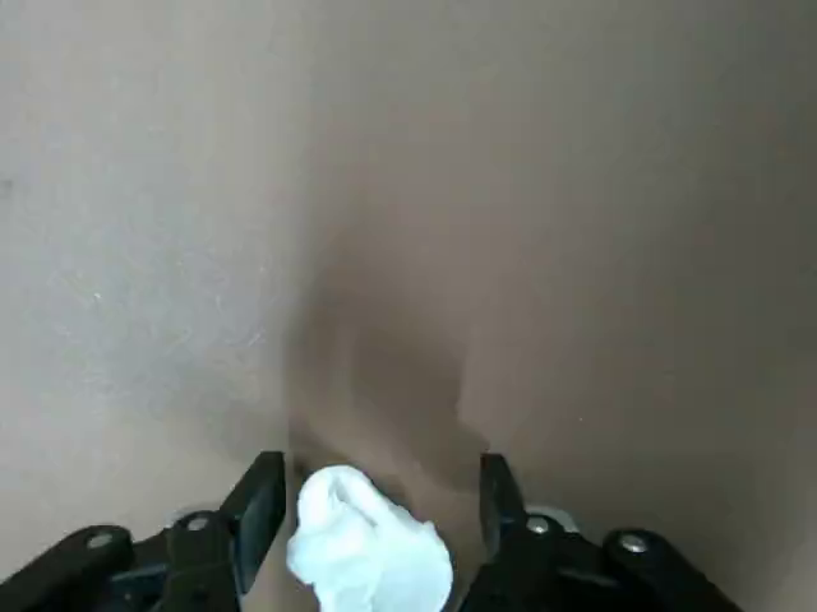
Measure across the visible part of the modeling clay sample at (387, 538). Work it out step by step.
Actual size ≈ 4.4 cm
Endpoints: (290, 538), (441, 538)
Size in pixels = 441 - 290 = 151 px
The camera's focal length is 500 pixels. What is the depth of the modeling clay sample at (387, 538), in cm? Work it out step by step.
Distance from the camera = focal length * actual size / size in pixels = 500 * 4.4 / 151 = 14.6 cm
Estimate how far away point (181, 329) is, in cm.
15.2
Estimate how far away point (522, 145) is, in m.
0.129
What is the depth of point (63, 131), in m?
0.139
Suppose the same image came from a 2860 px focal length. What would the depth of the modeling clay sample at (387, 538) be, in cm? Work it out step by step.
Distance from the camera = focal length * actual size / size in pixels = 2860 * 4.4 / 151 = 83.3 cm
